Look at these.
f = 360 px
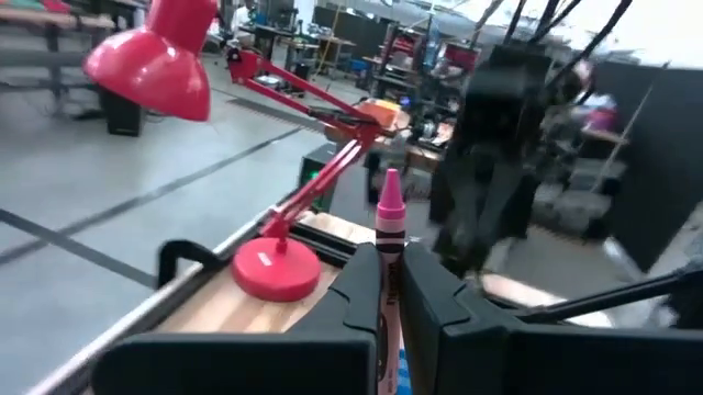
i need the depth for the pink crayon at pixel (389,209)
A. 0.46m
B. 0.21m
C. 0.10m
C.
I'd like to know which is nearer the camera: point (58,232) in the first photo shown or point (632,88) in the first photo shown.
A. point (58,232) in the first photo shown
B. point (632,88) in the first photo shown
A.
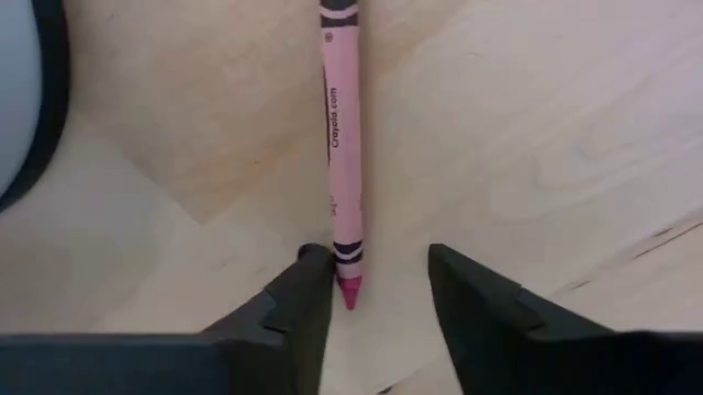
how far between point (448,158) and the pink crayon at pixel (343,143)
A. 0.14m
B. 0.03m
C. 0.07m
B.
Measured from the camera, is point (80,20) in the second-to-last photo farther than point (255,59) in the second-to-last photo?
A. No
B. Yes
B.
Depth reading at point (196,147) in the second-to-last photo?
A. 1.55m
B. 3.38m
B.
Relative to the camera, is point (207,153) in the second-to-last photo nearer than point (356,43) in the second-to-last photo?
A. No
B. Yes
B.
